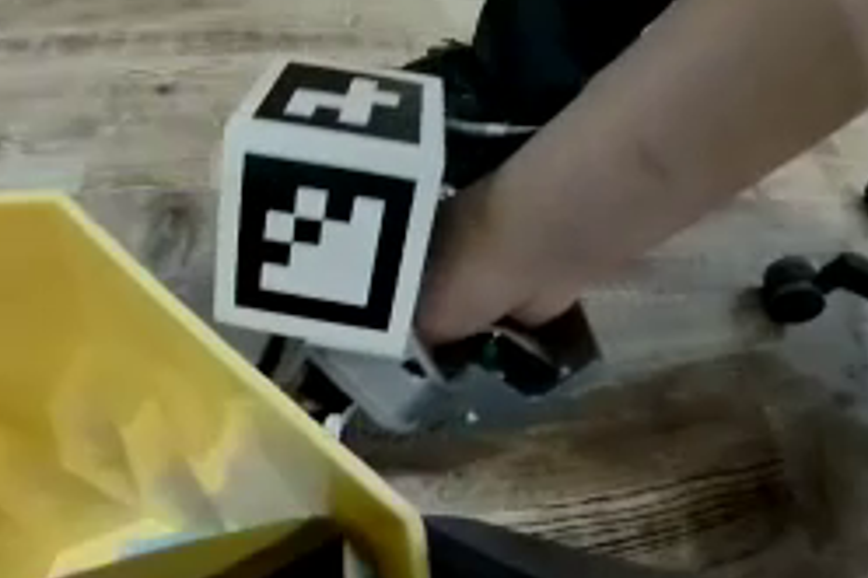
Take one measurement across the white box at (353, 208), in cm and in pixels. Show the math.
True size ≈ 6.1 cm
Edge pixels: (223, 192), (432, 218)
Size in the image = sqrt((432 - 223)^2 + (218 - 192)^2) = 211 px
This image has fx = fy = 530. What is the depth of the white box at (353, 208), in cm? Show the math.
Distance from the camera = focal length * true size / size in the image = 530 * 6.1 / 211 = 15.3 cm
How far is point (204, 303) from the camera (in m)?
0.408
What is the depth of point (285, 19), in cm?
64.7
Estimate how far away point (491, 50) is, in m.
0.400
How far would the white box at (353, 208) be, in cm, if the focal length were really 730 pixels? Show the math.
Distance from the camera = focal length * true size / size in the image = 730 * 6.1 / 211 = 21.1 cm
